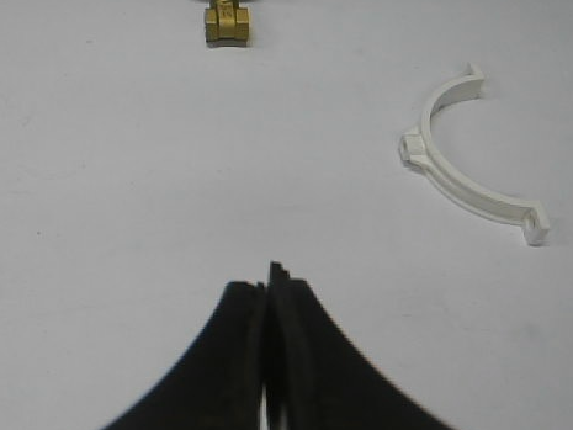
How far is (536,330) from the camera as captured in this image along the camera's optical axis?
0.356m

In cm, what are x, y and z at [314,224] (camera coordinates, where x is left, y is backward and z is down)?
(-1.8, -38.4, 0.6)

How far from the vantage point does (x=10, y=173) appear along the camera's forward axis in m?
0.384

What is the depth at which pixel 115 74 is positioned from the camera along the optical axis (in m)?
0.443

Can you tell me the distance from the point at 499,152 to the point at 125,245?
265 mm

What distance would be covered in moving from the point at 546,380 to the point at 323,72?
262 millimetres

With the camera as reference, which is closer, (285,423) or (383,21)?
(285,423)

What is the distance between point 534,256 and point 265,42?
25.5 cm

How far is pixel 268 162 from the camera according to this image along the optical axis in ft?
1.344

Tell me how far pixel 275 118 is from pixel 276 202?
0.245 ft

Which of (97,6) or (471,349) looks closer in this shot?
(471,349)

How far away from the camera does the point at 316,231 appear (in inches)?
15.00

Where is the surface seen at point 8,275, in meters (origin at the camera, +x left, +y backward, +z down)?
(0.159, -0.344, 0.034)

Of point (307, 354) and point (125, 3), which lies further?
point (125, 3)

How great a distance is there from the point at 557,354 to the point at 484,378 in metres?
0.047

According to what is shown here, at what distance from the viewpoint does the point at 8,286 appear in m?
0.340

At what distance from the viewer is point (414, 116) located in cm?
44.7

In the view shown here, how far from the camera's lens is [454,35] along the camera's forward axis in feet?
1.656

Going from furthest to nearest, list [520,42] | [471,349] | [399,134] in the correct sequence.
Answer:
[520,42], [399,134], [471,349]

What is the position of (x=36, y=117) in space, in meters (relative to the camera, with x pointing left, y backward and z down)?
(0.173, -0.412, -0.067)

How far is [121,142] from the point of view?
0.407 meters

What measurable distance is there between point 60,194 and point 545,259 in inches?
12.01

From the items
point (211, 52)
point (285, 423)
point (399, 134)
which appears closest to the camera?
point (285, 423)
